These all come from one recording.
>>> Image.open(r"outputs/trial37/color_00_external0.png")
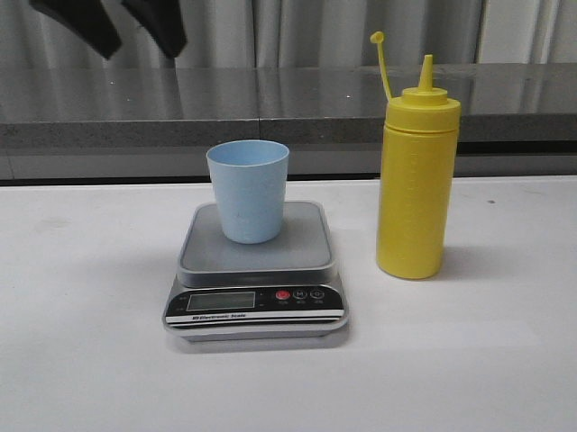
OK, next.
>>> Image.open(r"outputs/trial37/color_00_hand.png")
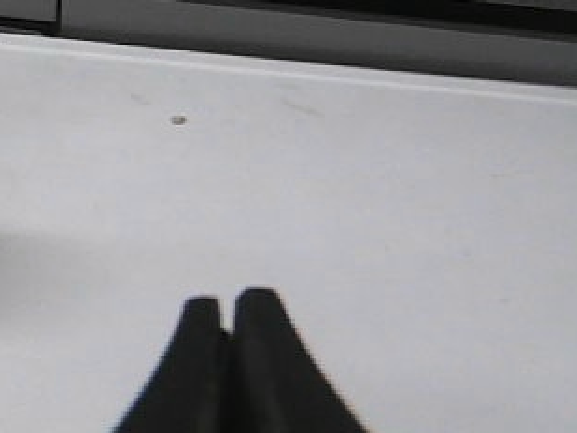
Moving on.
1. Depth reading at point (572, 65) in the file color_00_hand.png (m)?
0.606 meters
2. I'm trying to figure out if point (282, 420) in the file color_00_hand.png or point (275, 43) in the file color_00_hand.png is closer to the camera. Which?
point (282, 420) in the file color_00_hand.png
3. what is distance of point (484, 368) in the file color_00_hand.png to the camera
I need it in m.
0.375 meters
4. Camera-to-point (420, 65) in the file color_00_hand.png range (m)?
0.601 meters
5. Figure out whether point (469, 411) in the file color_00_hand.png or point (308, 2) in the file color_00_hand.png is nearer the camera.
point (469, 411) in the file color_00_hand.png
